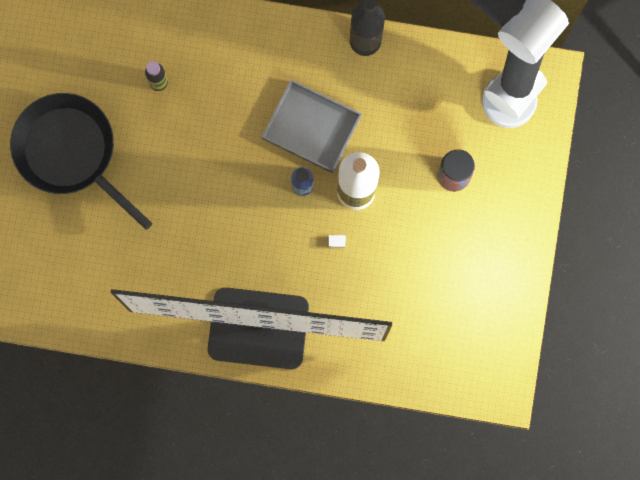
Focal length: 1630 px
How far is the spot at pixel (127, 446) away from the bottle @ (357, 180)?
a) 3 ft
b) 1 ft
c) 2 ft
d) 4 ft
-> d
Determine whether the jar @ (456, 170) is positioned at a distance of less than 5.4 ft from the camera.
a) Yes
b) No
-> b
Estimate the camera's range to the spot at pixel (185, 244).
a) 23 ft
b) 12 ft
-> b
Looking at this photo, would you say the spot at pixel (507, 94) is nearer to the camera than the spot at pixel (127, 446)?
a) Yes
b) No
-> a
